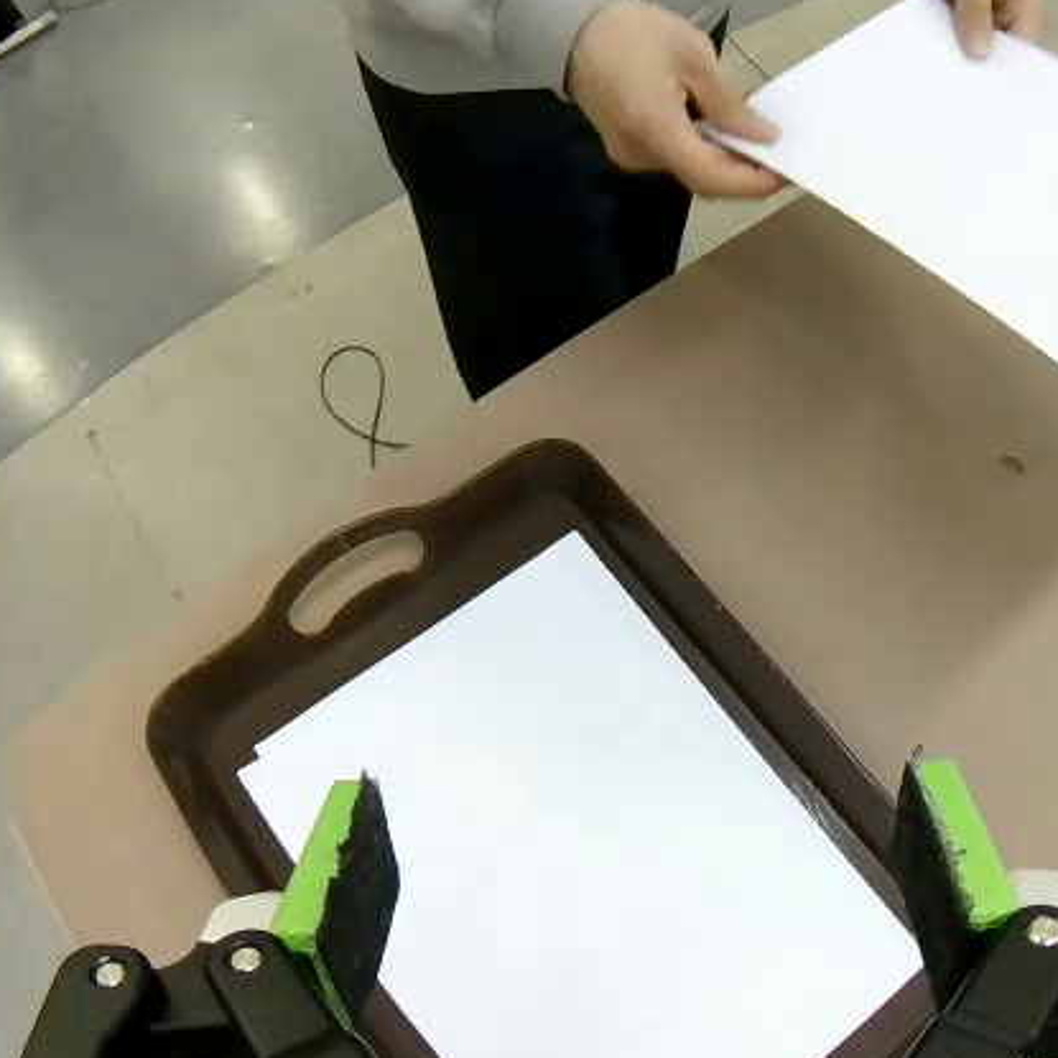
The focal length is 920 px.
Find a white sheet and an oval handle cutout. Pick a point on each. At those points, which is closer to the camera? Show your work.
White sheet: at (628, 921), depth ≈ 41.9 cm
Oval handle cutout: at (383, 557), depth ≈ 50.1 cm
Comparison: 41.9 < 50.1
Closer to the camera: white sheet
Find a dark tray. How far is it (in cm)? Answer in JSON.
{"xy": [549, 493], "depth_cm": 51.5}
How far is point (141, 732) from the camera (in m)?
0.46
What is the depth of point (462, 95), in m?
0.62
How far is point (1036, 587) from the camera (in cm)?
49.9
